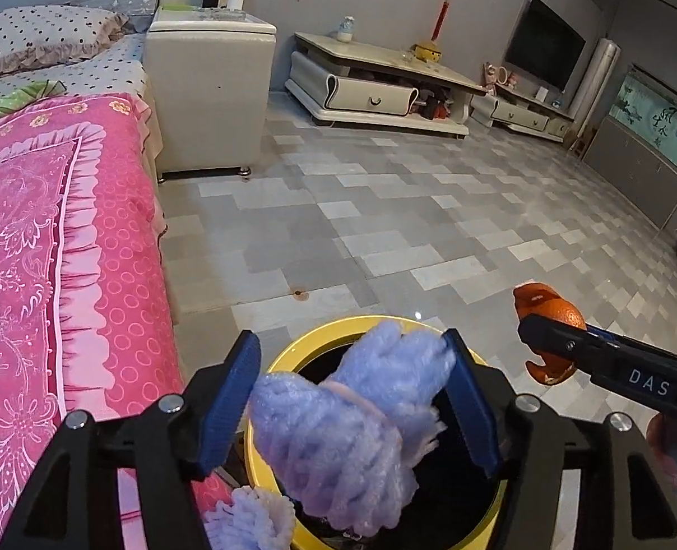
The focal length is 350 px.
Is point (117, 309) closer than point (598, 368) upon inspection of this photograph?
No

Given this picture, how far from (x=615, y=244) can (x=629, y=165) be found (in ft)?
7.41

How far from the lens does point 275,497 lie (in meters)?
0.19

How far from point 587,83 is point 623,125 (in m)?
0.77

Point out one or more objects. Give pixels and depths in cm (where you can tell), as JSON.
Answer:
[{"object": "yellow-rimmed trash bin", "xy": [288, 359], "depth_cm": 30.5}, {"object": "low TV stand", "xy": [378, 84], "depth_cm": 178.1}, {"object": "lilac foam fruit net", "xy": [344, 438]}, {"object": "pink cover", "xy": [24, 275]}, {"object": "white bedside cabinet", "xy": [209, 90], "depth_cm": 99.4}]

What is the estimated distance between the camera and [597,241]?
6.080ft

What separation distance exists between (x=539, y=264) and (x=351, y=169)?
1012 millimetres

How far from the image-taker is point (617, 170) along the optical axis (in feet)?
10.57

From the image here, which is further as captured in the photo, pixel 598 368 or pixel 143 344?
pixel 143 344

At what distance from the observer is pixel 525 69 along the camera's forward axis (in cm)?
293.1

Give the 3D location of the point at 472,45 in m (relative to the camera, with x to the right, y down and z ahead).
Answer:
(1.249, -2.134, 2.524)

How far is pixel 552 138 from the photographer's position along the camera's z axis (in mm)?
3601

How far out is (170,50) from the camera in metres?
0.83

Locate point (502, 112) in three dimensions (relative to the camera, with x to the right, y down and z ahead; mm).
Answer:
(1670, -1620, 2928)

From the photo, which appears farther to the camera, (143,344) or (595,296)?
(595,296)

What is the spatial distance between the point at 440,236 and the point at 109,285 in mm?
1283

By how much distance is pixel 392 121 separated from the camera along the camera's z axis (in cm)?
198.0

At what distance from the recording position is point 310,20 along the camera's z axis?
188.5cm
